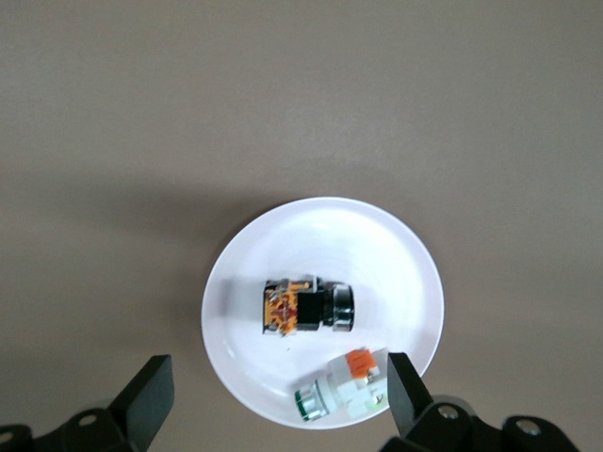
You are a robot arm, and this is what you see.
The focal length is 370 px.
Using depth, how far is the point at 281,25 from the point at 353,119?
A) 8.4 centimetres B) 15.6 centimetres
A) 8.4 centimetres
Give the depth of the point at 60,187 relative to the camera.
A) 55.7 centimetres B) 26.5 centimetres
B) 26.5 centimetres
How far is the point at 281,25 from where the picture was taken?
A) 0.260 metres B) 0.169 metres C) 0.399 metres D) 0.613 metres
A) 0.260 metres
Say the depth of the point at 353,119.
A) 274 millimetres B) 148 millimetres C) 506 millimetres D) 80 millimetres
A) 274 millimetres
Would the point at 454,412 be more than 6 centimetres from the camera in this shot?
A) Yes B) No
A) Yes
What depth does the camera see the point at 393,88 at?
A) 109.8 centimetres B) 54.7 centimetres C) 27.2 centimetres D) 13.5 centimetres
C) 27.2 centimetres
